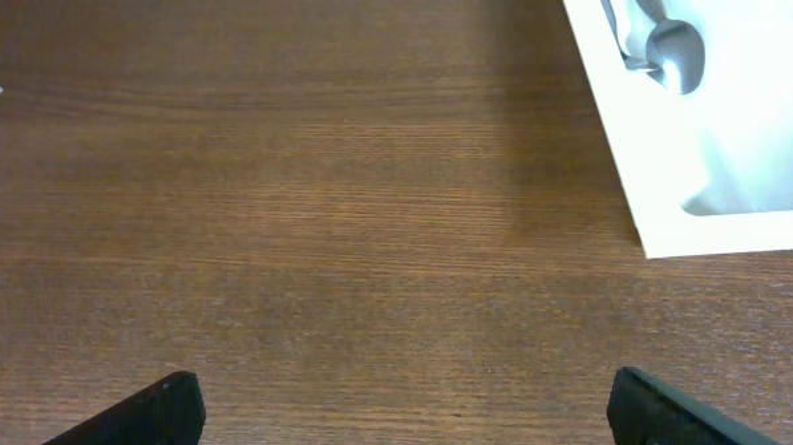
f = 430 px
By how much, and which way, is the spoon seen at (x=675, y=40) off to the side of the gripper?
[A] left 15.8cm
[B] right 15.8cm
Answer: B
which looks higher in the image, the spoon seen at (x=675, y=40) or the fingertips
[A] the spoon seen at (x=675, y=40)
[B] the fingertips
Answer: A
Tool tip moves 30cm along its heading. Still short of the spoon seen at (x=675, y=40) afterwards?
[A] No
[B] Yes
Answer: A
